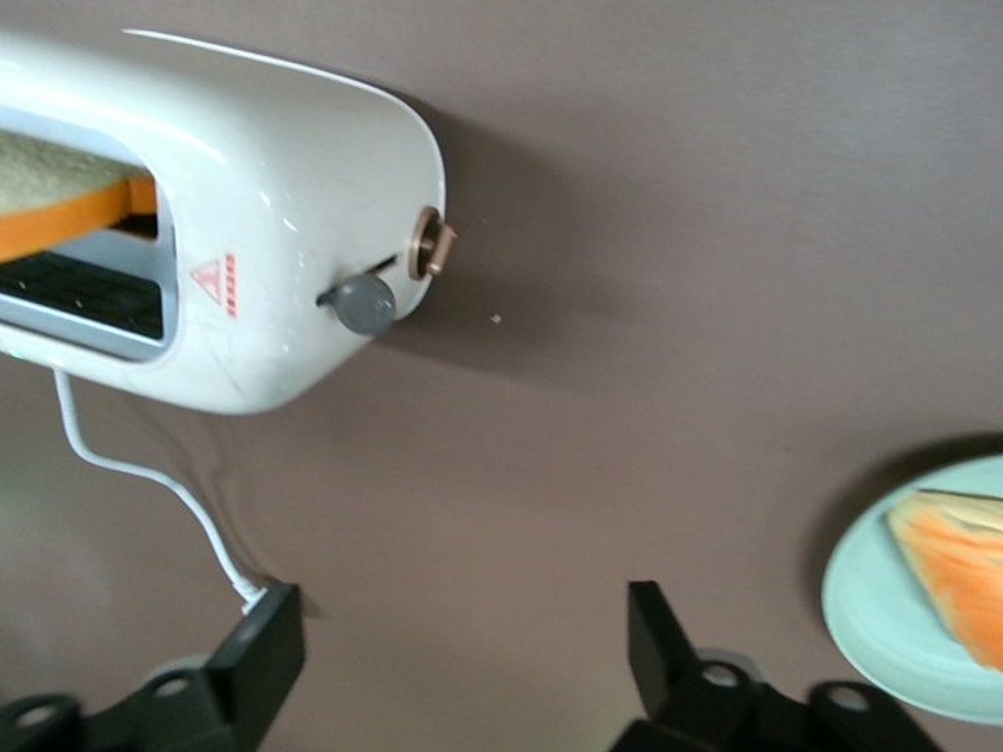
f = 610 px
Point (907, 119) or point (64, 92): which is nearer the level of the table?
Point (907, 119).
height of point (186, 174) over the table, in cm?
Approx. 16.4 centimetres.
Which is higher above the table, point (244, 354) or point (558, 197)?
Point (244, 354).
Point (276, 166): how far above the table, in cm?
Approx. 15.2 centimetres.
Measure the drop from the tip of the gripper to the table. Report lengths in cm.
Approx. 23.4 centimetres.
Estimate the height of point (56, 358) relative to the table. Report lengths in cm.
Approx. 16.3 centimetres.
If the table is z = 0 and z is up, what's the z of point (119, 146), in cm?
Approx. 16.2 centimetres.
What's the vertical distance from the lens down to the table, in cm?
Approx. 34.9 centimetres.
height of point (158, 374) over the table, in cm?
Approx. 16.3 centimetres.
